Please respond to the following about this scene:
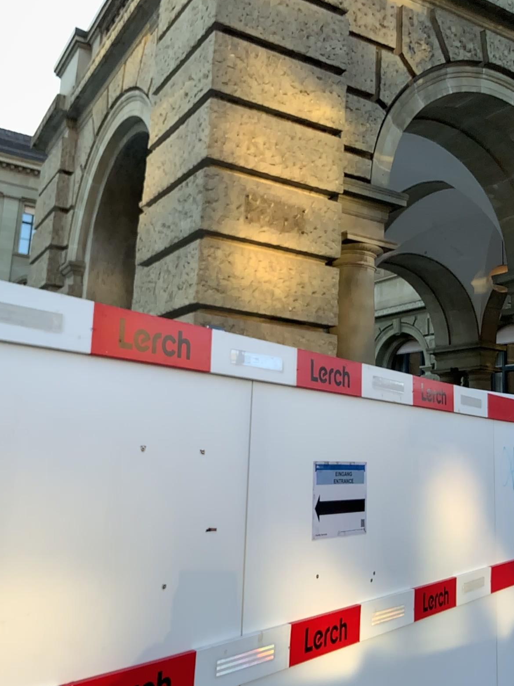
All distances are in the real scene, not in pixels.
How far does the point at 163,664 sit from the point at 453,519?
2.12m

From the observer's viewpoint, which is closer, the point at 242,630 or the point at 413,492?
the point at 242,630

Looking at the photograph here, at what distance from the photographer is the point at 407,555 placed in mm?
3379

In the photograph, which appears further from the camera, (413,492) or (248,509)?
(413,492)

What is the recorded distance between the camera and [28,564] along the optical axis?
1.78 metres

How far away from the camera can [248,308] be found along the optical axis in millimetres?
4776

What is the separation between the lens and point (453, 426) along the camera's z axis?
12.6 ft

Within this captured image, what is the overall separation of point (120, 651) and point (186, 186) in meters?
3.51

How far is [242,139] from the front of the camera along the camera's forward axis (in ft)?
16.1

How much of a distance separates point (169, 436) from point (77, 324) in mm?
487

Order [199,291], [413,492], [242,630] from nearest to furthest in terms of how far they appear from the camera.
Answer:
[242,630]
[413,492]
[199,291]

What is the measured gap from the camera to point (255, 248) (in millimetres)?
4851

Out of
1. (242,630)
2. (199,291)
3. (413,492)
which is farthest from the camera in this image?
(199,291)

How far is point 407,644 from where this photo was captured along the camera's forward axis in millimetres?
3330

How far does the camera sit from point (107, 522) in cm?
198

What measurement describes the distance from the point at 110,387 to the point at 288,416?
2.85ft

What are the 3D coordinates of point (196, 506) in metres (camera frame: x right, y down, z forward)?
(-0.19, 0.52, 2.27)

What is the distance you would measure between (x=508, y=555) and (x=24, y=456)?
3.52 metres

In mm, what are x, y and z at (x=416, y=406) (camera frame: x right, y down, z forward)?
(786, 313, 3534)

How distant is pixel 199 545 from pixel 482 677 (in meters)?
2.50

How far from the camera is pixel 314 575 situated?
2770 mm

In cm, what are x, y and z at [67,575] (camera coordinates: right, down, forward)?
(-50, 61, 187)
